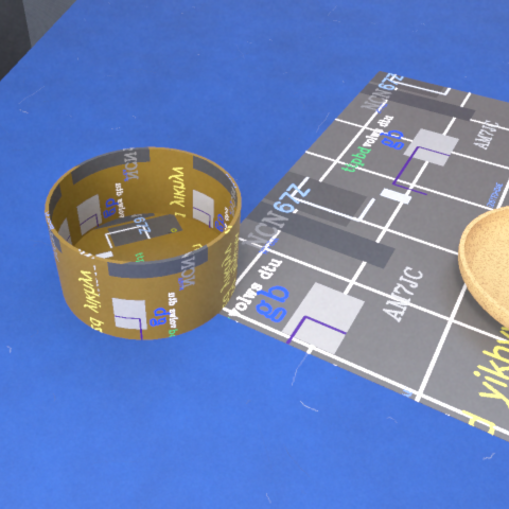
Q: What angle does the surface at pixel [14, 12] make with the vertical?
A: 0°
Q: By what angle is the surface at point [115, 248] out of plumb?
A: 90°
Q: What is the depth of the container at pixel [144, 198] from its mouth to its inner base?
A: 44 mm
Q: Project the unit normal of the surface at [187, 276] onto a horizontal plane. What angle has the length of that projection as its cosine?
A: 1°
